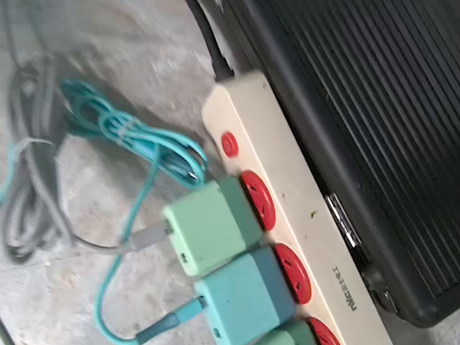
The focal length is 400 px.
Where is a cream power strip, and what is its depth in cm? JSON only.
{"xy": [247, 126], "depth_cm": 22.5}
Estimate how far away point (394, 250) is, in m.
0.212
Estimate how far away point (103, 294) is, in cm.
25.5
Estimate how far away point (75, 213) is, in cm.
25.9
